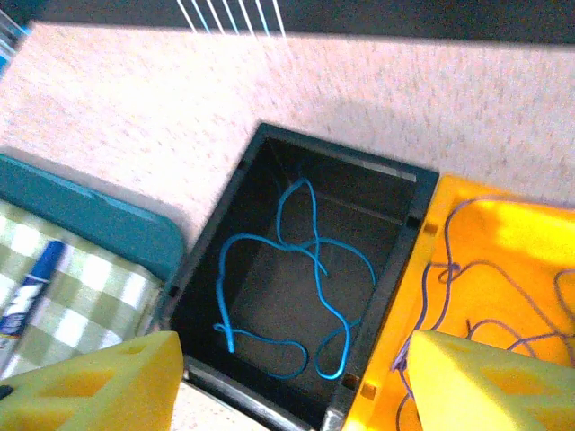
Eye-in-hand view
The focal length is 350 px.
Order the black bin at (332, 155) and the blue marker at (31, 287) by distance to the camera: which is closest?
the black bin
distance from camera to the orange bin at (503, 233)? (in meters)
0.210 meters
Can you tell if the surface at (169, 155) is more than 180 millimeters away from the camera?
yes
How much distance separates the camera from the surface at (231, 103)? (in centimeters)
35.0 centimeters
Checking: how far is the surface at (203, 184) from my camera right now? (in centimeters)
32.4 centimeters
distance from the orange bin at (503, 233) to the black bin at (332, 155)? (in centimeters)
11.3 centimeters
